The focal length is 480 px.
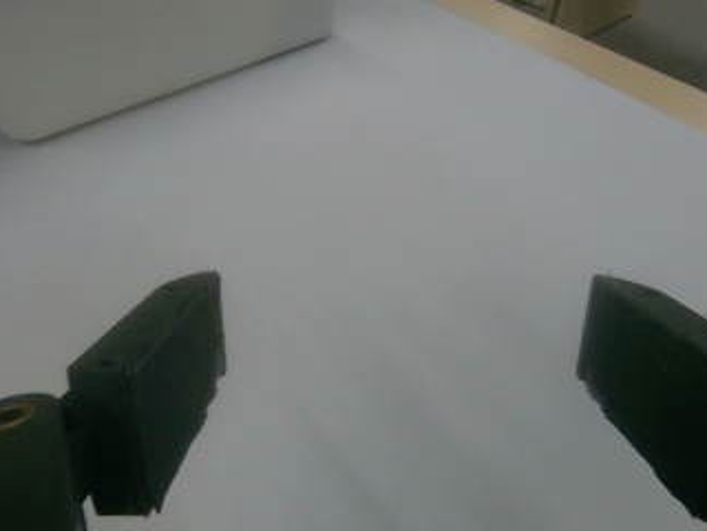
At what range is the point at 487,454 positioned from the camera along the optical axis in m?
0.192

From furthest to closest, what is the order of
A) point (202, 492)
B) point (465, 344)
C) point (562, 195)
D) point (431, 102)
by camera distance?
point (431, 102)
point (562, 195)
point (465, 344)
point (202, 492)

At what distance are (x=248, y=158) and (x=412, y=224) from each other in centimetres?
11.6

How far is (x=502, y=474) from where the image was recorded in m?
0.188

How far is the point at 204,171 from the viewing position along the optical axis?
0.985ft

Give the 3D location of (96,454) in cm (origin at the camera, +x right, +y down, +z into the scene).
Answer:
(-3.6, 2.6, 6.7)

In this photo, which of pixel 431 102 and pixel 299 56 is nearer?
pixel 431 102

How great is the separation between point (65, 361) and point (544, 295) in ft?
0.755

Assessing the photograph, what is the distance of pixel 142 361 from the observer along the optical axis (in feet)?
0.221

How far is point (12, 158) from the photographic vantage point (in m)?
0.308

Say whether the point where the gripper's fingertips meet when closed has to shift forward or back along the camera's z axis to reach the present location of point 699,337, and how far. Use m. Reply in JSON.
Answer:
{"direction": "back", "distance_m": 0.041}

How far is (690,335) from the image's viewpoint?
7.1cm

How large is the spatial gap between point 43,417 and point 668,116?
1.318 ft

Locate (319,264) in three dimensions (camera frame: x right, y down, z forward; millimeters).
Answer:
(-18, -1, 253)

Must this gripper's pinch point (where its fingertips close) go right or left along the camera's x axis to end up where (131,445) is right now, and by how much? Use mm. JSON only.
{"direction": "left", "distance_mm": 40}

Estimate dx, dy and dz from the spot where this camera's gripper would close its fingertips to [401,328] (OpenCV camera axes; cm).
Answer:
(1.3, 2.4, 11.7)

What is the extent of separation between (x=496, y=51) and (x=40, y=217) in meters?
0.350

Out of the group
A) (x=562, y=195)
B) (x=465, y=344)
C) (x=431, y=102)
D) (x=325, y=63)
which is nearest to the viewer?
(x=465, y=344)

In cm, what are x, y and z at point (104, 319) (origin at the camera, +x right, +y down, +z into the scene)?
(-12.0, 2.6, 23.2)

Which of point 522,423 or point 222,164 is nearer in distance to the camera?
point 522,423

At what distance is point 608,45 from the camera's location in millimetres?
1761

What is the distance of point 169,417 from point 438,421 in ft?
0.486

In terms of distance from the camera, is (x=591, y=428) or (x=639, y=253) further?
(x=639, y=253)

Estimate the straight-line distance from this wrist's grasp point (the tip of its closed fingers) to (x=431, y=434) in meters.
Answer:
0.109

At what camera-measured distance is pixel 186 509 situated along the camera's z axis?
0.593ft

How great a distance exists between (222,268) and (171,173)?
0.088 m

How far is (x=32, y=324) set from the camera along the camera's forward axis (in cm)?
23.1
